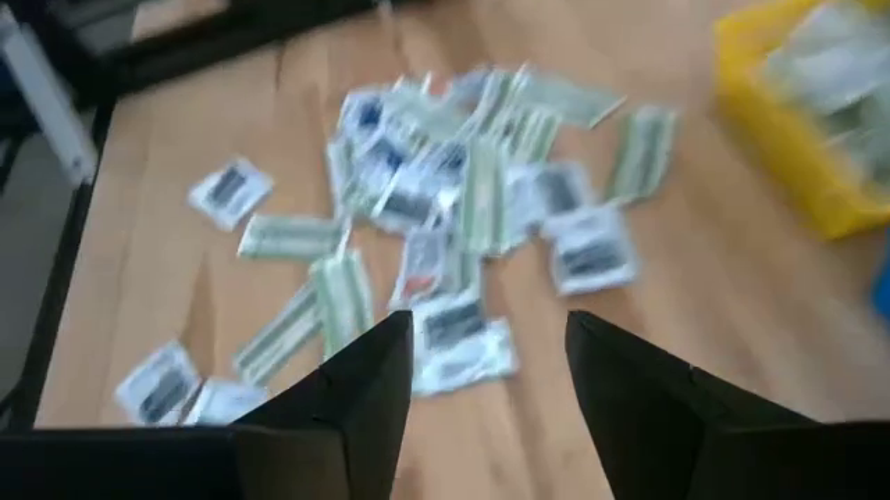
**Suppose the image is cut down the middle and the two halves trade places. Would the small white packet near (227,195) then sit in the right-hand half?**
yes

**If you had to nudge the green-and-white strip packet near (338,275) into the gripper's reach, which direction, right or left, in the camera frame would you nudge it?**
right

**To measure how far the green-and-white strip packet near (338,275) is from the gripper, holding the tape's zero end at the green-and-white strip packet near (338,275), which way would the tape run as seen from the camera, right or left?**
right

